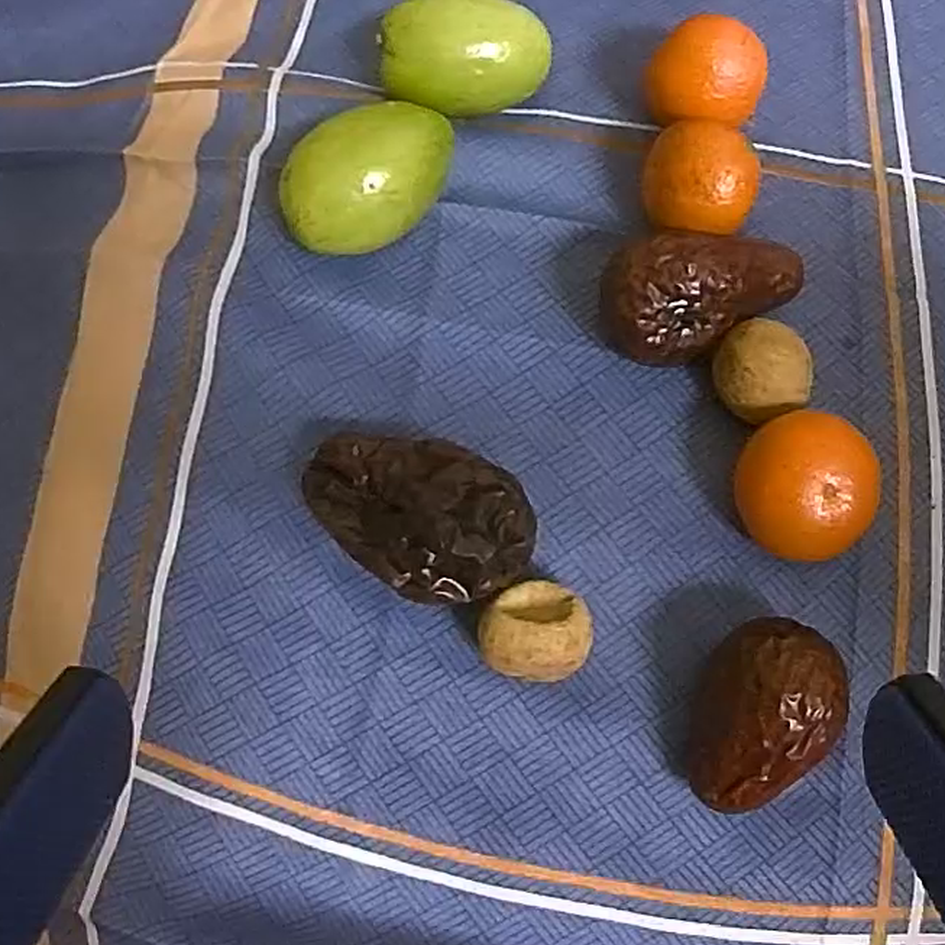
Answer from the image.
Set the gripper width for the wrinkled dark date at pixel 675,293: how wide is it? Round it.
Maybe 1in.
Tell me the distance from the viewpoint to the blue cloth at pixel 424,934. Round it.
7in.
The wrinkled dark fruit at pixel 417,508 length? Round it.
Somewhere around 2in.
